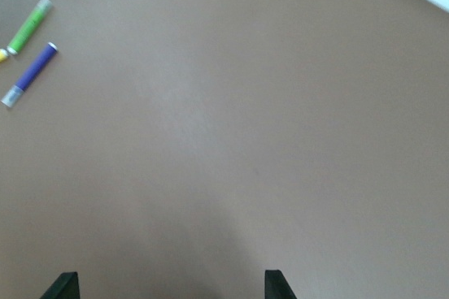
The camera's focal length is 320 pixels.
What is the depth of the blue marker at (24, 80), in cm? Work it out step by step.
Actual size ≈ 13.1 cm
Edges: (5, 104), (54, 45)
Size in the image = √((54 − 5)² + (104 − 45)²) = 77 px
Depth = focal length × actual size ÷ size in the image = 320 × 13.1 ÷ 77 = 54.4 cm
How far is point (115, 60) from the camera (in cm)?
50.5
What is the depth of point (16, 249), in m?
0.401
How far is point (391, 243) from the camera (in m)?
0.302
